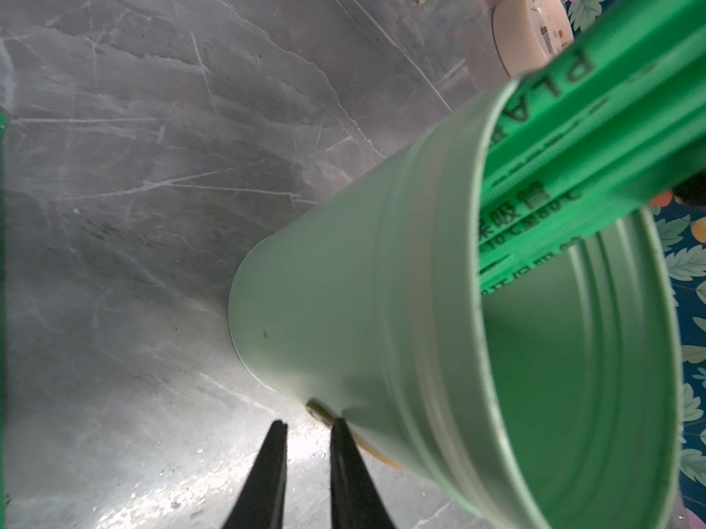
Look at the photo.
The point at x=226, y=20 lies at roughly 19.4 cm from the camera.
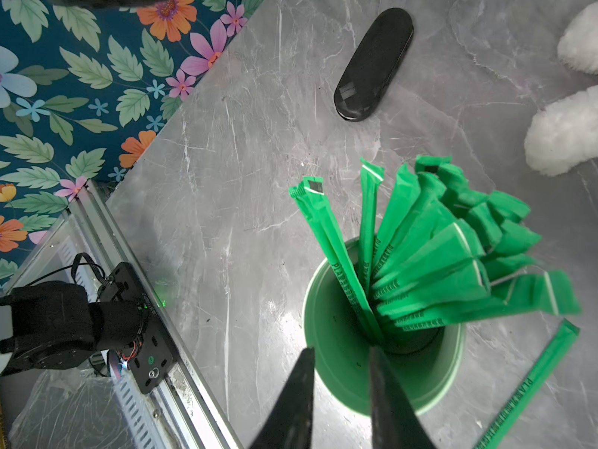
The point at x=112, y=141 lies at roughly 58.1 cm from the camera.
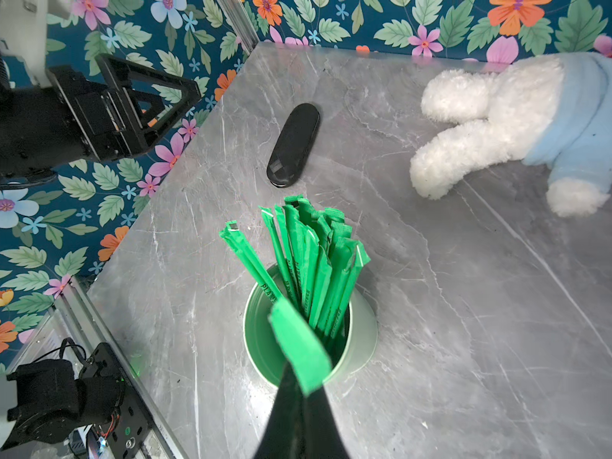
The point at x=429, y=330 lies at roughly 32.3 cm from the camera.
